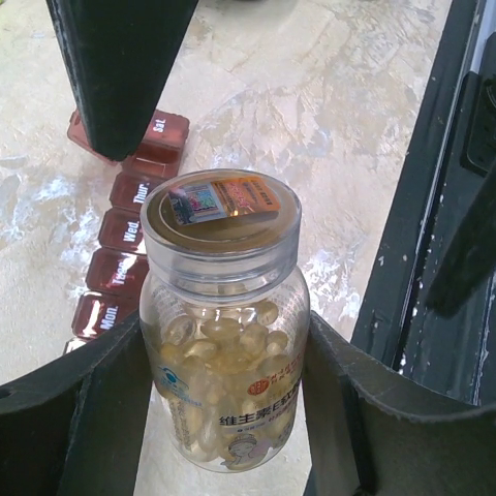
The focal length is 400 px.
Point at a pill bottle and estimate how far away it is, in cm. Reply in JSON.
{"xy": [226, 304], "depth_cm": 9.6}
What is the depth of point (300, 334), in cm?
11.3
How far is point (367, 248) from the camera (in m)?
0.328
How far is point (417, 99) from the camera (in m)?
0.401
